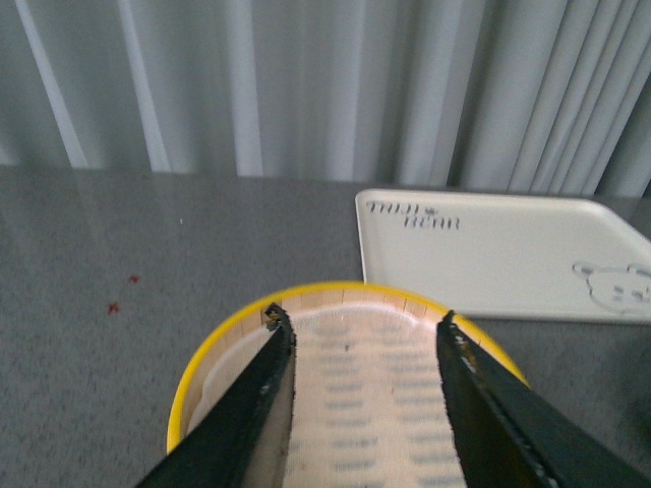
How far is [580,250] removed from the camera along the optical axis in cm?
52.9

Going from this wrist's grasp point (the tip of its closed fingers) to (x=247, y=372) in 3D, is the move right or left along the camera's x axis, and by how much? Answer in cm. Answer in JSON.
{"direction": "left", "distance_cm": 2.4}

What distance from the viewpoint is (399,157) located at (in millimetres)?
661

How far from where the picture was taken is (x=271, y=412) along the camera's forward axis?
7.1cm

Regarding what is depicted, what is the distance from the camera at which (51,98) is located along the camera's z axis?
1.995 feet

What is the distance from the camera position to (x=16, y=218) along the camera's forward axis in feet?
1.791

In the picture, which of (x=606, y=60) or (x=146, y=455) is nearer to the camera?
(x=146, y=455)

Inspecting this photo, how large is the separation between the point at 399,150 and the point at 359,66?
0.493 ft

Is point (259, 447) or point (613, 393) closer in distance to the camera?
point (259, 447)

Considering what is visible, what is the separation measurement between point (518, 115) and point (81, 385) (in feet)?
2.039

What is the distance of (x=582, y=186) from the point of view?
2.179 ft

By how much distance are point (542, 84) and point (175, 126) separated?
21.52 inches

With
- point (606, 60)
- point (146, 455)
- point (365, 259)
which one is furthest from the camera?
point (606, 60)

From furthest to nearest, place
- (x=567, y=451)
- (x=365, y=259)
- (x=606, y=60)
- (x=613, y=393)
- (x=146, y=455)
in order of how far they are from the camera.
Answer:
(x=606, y=60), (x=365, y=259), (x=613, y=393), (x=146, y=455), (x=567, y=451)

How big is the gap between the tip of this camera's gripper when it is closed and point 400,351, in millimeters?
235

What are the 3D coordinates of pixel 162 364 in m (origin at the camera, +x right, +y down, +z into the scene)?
(-0.136, 0.095, 0.337)

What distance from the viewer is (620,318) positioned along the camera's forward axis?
0.400 meters

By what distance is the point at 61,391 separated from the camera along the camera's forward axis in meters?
0.309

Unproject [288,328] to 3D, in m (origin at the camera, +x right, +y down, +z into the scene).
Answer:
(-0.008, 0.018, 0.093)

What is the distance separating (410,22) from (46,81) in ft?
1.748

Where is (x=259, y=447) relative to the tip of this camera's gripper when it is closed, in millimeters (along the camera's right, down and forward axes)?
(-19, 11, -36)

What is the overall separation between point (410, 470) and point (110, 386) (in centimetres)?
23.2

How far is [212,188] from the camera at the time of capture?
0.651 meters

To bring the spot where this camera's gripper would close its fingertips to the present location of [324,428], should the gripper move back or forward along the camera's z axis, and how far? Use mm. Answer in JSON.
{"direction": "forward", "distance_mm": 163}

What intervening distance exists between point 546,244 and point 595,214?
0.157m

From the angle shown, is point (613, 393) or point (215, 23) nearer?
point (613, 393)

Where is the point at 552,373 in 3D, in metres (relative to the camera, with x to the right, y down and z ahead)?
(0.196, 0.106, 0.346)
